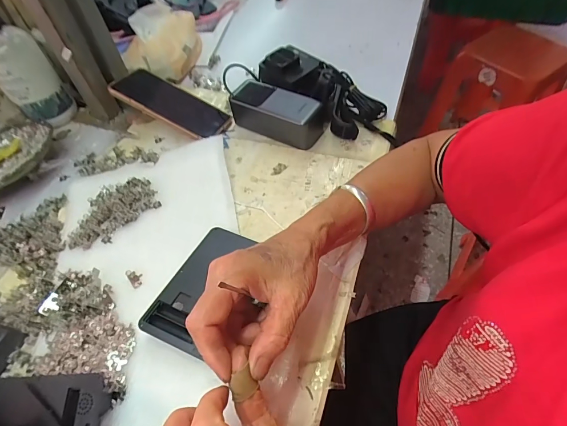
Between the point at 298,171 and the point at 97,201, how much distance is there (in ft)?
0.828

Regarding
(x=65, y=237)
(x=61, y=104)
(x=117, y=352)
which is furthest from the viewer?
(x=61, y=104)

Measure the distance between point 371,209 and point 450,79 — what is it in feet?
3.769

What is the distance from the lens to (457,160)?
32.5 cm

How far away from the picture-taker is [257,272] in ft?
0.781

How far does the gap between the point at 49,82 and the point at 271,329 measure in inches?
19.73

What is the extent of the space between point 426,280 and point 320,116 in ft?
2.945

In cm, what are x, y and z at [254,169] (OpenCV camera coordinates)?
(-3.9, -5.8, 45.3)

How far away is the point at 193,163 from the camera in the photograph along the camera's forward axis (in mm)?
446

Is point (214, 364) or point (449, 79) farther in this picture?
point (449, 79)

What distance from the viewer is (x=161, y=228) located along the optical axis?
400 millimetres

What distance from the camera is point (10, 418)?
27.5cm

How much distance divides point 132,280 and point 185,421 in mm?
198

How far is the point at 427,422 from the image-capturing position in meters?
0.329

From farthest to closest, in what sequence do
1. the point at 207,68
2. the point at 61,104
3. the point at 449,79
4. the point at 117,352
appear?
the point at 449,79 → the point at 207,68 → the point at 61,104 → the point at 117,352

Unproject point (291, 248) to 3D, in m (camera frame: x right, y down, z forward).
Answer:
(0.006, 0.027, 0.260)

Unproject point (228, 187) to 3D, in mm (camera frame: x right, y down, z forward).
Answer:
(-70, -32, 429)

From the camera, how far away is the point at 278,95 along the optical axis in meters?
0.485

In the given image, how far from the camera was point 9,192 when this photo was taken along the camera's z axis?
1.498 ft

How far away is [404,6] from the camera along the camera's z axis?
2.618 feet

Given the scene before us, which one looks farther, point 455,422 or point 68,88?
point 68,88

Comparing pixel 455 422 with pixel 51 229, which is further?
pixel 51 229

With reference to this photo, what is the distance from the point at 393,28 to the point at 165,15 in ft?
1.985
